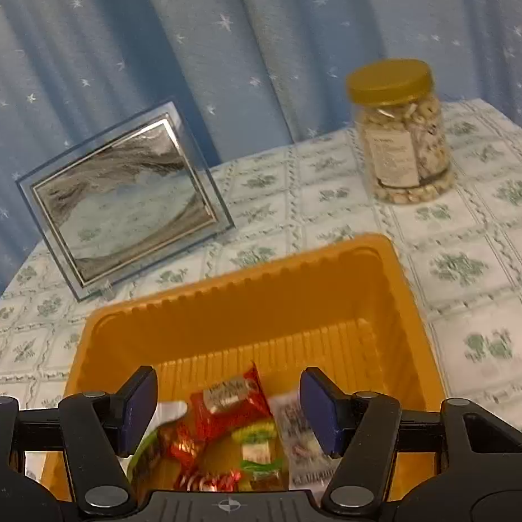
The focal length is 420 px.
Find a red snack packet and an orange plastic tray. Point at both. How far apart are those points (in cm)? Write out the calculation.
Red snack packet: at (234, 402), depth ≈ 29.0 cm
Orange plastic tray: at (336, 308), depth ≈ 33.1 cm
Difference across the image ≈ 10.5 cm
Depth difference = 33.1 - 29.0 = 4.1 cm
Distance = √(difference across the image² + depth difference²) = √(10.5² + 4.1²) = 11.3 cm
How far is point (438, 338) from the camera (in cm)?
29.1
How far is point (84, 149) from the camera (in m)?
0.453
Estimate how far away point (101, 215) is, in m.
0.476
